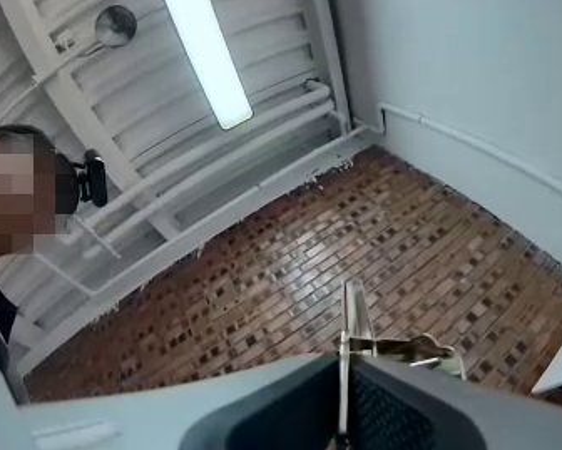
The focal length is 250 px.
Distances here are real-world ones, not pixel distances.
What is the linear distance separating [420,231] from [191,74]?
169.6 cm

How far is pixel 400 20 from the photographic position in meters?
0.973

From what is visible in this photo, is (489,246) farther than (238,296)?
No

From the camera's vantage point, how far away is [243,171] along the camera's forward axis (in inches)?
81.41

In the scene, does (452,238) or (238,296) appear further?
(238,296)

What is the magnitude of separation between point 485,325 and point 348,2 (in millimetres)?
1912

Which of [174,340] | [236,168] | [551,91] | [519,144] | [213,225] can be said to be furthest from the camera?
[236,168]

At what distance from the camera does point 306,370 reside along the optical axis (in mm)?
84

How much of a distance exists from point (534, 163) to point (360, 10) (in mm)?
1276

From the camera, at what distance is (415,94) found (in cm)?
117.9

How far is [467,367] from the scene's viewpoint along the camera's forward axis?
0.720m

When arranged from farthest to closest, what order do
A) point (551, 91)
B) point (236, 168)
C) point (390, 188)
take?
point (236, 168), point (390, 188), point (551, 91)

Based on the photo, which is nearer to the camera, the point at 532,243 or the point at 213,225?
the point at 532,243

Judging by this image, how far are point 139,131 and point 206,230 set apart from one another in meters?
0.794

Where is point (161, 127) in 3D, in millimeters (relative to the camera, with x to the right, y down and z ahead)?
(-820, -639, 1641)

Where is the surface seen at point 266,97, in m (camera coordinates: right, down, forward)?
(-0.132, -0.930, 1.778)

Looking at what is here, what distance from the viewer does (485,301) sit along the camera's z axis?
2.733 feet

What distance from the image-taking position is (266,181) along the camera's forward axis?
5.537 feet

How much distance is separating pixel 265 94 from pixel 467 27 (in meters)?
1.374

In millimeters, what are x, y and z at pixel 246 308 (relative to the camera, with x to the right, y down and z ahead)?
(-185, 427, 1288)

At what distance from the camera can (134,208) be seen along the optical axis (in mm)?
1745

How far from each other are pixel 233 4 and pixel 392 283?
1890 millimetres

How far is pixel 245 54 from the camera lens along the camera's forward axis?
5.103 feet
